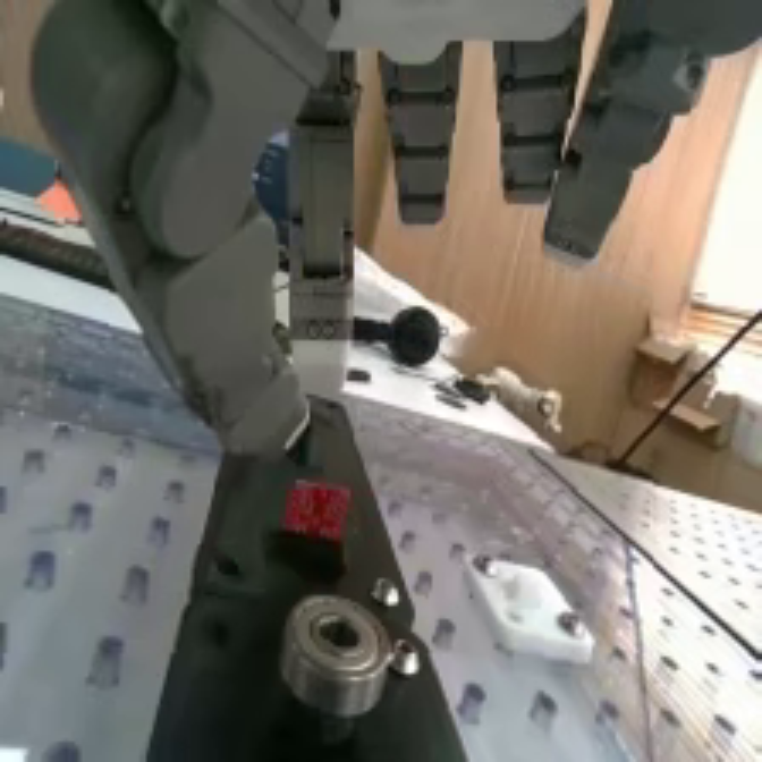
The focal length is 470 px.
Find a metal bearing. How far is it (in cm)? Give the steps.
Pixel: (335, 658)
Opposite edges: (282, 647), (386, 665)
Size in the image = sqrt((386 - 282)^2 + (665 - 647)^2) = 106 px
Physical size ≈ 2.3 cm
Depth = focal length * physical size / size in the image = 470 * 2.3 / 106 = 10.2 cm
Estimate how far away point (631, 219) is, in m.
3.00
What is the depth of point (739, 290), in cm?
295.1
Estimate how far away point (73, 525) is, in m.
0.15
